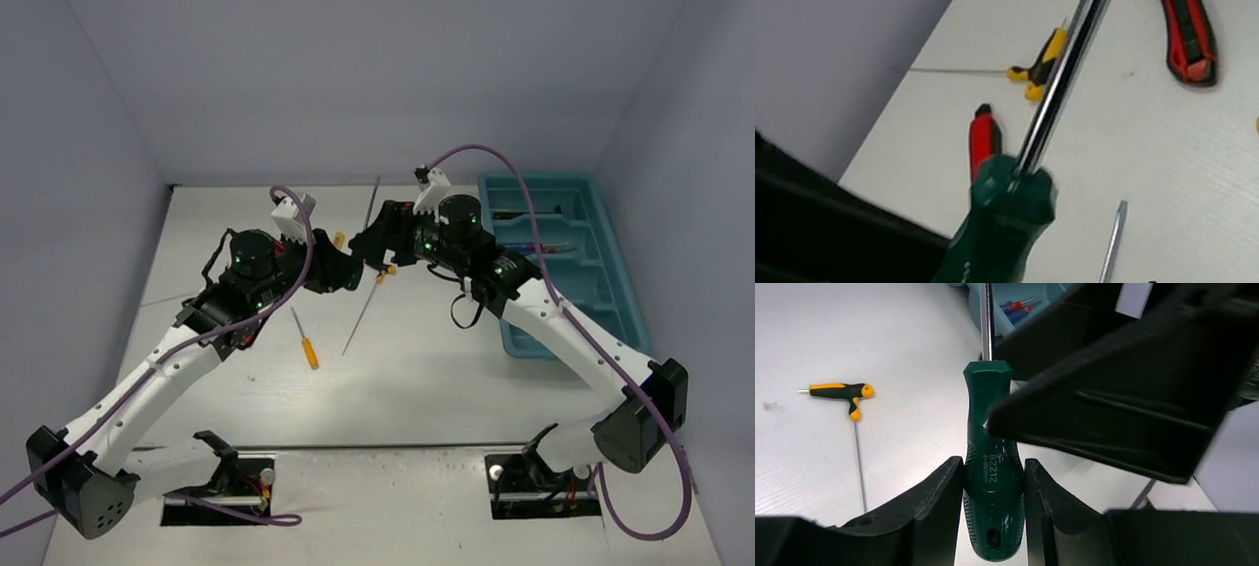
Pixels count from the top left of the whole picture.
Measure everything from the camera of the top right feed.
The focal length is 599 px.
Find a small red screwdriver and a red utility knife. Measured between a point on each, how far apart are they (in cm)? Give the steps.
Small red screwdriver: pixel (982, 140), depth: about 58.2 cm
Red utility knife: pixel (1184, 11), depth: about 49.4 cm
Gap in the image plane: about 19.4 cm
Depth gap = 58.2 - 49.4 = 8.8 cm
Distance = sqrt(gap in the image plane^2 + depth gap^2) = sqrt(19.4^2 + 8.8^2) = 21.3 cm
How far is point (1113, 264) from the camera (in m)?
0.477
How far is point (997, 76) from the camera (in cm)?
62.4
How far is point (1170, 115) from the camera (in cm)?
49.0
